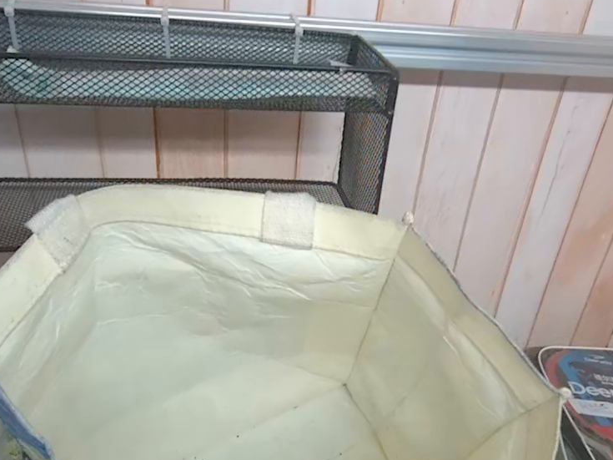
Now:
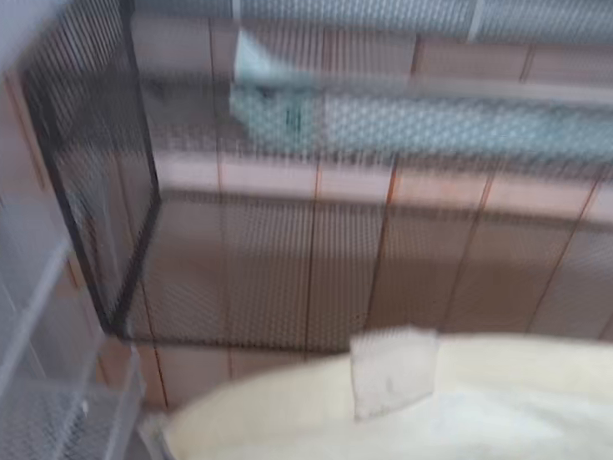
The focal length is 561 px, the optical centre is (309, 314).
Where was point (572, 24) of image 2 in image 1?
[225, 48]
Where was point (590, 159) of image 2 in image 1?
[210, 96]
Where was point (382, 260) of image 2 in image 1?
hidden
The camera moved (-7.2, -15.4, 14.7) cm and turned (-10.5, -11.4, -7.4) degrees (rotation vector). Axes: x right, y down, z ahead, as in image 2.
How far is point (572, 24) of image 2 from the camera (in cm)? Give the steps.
In image 1: (225, 48)
Lens distortion: small, but non-square pixels can throw off triangulation
Depth by eye ≈ 25.9 cm
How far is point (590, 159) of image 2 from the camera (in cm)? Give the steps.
In image 1: (210, 96)
Lens distortion: small, but non-square pixels can throw off triangulation
Depth by eye ≈ 20.0 cm
